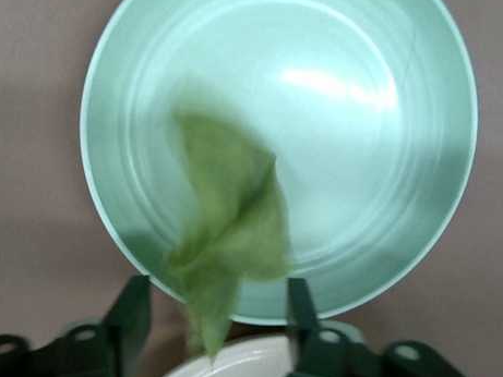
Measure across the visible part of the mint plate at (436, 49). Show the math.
Physical size ≈ 19.2 cm
Edge pixels: (85, 84), (474, 144)
Size in the image = √((474 − 85)² + (144 − 84)²) = 394 px
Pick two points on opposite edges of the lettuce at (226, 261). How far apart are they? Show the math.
Physical size ≈ 10.6 cm
Edge pixels: (221, 346), (235, 124)
Size in the image = √((235 − 221)² + (346 − 124)²) = 222 px
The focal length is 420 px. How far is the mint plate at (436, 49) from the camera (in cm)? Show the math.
Distance = focal length × physical size / size in the image = 420 × 19.2 / 394 = 20.5 cm
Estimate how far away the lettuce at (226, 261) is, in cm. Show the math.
Distance = focal length × physical size / size in the image = 420 × 10.6 / 222 = 20.1 cm
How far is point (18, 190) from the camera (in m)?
0.211
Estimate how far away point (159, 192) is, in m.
0.212
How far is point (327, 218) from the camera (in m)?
0.228
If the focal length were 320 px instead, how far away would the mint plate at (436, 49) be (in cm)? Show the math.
Distance = focal length × physical size / size in the image = 320 × 19.2 / 394 = 15.6 cm
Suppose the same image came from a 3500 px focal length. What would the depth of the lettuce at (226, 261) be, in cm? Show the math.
Distance = focal length × physical size / size in the image = 3500 × 10.6 / 222 = 167.1 cm
